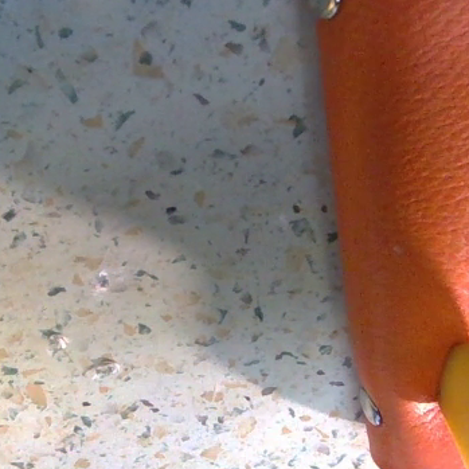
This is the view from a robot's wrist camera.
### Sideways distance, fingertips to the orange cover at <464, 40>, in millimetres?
right by 35

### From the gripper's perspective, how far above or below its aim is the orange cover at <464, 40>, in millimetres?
up by 58

